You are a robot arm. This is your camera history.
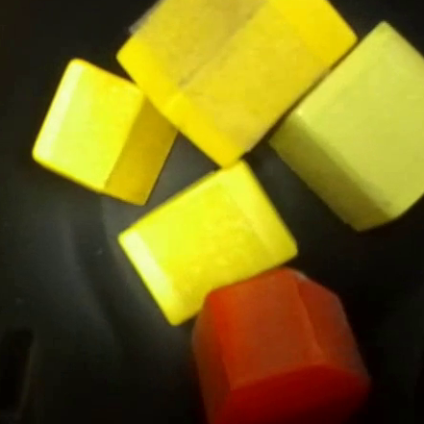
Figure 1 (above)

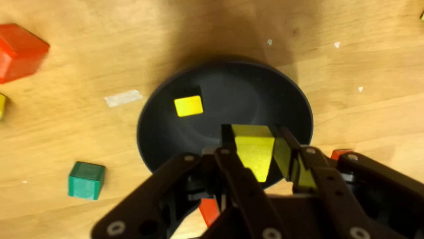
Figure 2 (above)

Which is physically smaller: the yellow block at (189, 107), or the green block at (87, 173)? The yellow block.
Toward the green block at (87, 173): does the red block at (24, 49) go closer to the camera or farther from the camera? Farther.
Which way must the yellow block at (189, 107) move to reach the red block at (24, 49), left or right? Left.
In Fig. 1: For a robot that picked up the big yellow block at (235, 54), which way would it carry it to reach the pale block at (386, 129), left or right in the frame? Right.
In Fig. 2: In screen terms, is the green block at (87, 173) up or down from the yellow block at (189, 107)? Down.
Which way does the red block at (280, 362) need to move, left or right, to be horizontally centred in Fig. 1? Left.
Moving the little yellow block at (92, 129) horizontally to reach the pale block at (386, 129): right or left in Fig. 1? Right.
